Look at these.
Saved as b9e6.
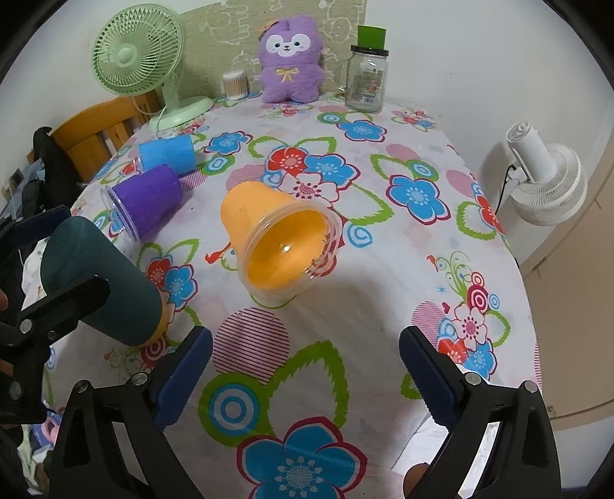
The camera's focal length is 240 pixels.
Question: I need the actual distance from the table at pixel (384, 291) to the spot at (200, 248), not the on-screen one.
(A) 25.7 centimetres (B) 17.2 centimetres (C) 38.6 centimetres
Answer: (B) 17.2 centimetres

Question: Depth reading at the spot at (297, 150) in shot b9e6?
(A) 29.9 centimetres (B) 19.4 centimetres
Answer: (A) 29.9 centimetres

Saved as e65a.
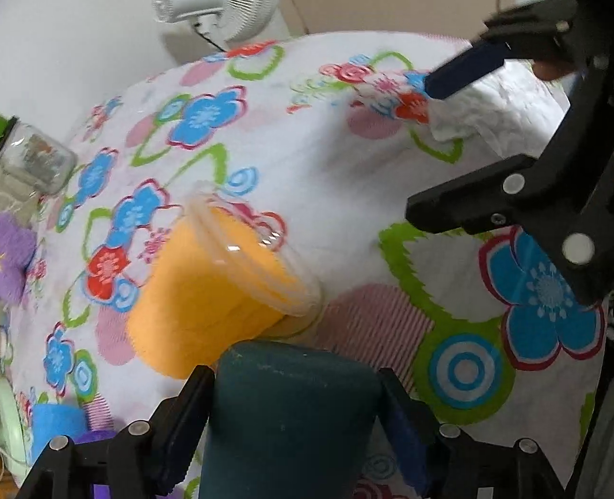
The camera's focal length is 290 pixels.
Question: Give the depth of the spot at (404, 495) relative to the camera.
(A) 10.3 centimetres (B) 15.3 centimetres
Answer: (A) 10.3 centimetres

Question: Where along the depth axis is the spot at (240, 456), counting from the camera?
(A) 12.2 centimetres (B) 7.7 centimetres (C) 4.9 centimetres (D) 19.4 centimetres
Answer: (B) 7.7 centimetres

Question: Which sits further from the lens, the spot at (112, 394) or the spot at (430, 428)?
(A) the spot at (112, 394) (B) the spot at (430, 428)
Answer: (A) the spot at (112, 394)

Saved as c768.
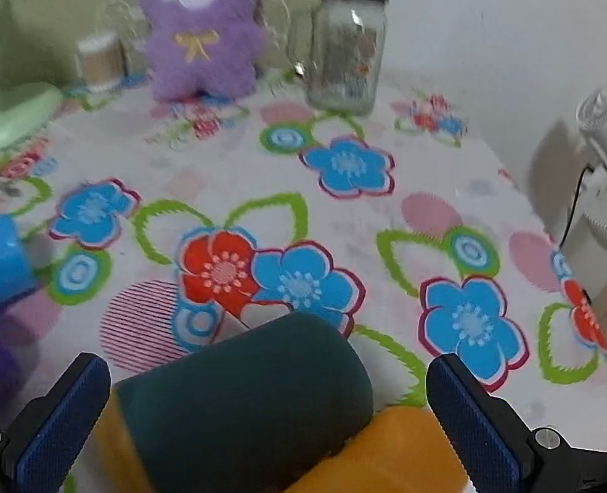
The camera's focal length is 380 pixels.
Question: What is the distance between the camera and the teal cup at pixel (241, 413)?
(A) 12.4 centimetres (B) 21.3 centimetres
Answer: (A) 12.4 centimetres

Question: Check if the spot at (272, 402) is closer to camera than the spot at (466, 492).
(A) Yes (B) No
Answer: (A) Yes

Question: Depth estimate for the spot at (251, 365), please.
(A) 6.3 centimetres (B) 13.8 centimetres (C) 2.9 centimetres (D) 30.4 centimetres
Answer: (B) 13.8 centimetres

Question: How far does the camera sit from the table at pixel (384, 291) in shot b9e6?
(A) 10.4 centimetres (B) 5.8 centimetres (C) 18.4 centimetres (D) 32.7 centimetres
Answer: (C) 18.4 centimetres

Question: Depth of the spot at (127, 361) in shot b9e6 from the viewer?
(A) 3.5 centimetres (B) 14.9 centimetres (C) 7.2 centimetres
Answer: (B) 14.9 centimetres

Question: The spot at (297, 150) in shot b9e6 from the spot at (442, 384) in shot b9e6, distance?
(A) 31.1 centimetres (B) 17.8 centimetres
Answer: (A) 31.1 centimetres

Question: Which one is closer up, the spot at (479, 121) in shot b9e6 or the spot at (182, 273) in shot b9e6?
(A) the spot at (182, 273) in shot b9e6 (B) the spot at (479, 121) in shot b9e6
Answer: (A) the spot at (182, 273) in shot b9e6

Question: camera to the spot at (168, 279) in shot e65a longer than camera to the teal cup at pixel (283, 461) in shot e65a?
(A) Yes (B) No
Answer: (A) Yes

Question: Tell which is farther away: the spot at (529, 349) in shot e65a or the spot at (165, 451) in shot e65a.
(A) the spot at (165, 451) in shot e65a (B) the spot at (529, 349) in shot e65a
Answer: (B) the spot at (529, 349) in shot e65a

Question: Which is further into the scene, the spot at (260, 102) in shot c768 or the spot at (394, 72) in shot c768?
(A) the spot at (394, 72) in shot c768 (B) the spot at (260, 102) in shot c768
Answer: (A) the spot at (394, 72) in shot c768

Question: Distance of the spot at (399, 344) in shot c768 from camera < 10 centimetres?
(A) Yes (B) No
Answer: (B) No

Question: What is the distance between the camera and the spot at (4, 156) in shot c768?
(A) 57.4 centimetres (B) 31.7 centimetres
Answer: (B) 31.7 centimetres

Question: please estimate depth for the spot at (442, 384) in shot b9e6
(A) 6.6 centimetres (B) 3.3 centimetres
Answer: (A) 6.6 centimetres

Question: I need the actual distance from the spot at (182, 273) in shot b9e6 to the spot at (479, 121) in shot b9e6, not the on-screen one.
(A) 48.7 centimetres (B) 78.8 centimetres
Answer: (B) 78.8 centimetres

